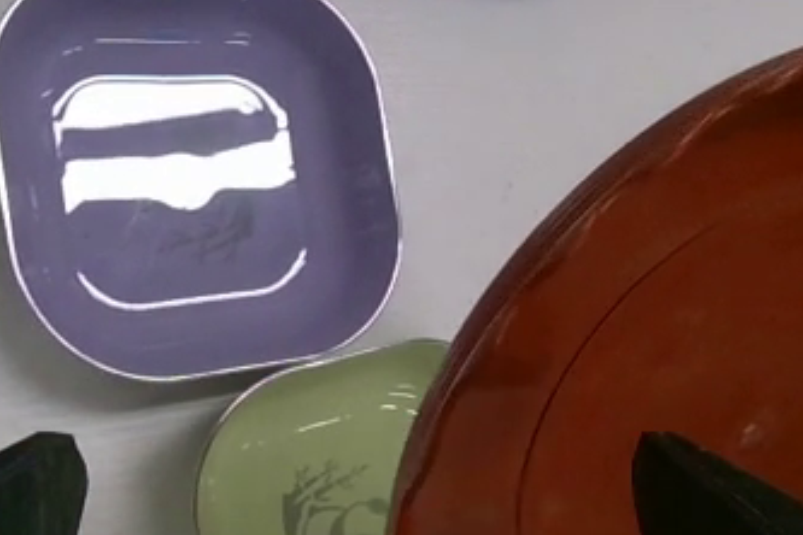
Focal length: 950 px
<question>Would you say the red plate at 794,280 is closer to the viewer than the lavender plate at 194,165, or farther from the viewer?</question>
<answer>closer</answer>
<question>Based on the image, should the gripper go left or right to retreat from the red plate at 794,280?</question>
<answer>left</answer>
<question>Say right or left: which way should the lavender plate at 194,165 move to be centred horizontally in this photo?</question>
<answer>right</answer>
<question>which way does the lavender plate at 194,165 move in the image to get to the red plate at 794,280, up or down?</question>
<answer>down</answer>
